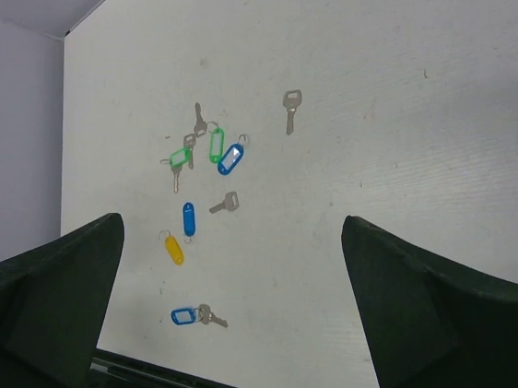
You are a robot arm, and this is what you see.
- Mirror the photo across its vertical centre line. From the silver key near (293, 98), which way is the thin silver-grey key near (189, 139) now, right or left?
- Right.
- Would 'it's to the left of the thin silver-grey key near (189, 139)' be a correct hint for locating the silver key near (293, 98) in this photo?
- No.
